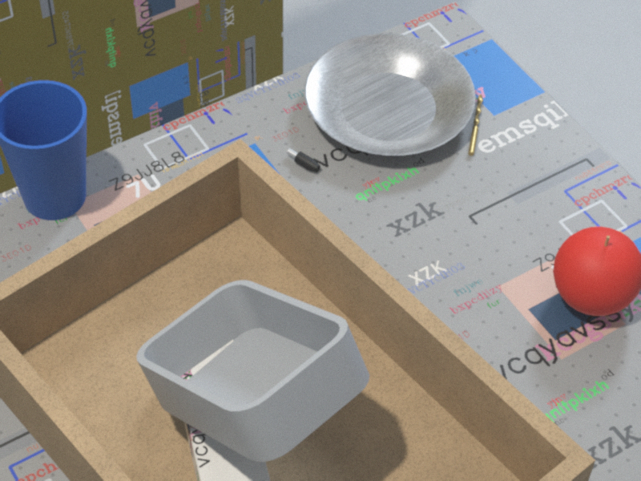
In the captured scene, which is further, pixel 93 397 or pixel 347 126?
pixel 347 126

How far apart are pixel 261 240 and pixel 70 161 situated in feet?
0.55

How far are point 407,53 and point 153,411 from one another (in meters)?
0.42

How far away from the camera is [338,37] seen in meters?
2.35

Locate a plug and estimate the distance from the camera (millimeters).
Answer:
[304, 160], 1205 millimeters

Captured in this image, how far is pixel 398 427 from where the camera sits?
1.05 meters

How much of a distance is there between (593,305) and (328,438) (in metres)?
0.23

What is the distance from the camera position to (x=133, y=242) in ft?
3.59

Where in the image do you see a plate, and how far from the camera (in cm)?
(389, 94), 126.4 cm

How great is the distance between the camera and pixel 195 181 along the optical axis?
1.10 meters

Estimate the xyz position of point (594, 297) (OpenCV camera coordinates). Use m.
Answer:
(0.208, 0.043, 1.081)

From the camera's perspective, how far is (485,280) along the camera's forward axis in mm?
1141

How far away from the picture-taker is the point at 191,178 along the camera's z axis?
1.10 metres

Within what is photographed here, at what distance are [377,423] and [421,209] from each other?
0.701ft

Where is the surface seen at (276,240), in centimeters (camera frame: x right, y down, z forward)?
(-3.6, 0.0, 114.3)

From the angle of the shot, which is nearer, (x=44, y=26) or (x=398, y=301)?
(x=398, y=301)

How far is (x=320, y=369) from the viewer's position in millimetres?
919

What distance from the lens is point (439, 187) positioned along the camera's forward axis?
3.945 ft

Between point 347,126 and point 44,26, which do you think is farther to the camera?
point 44,26
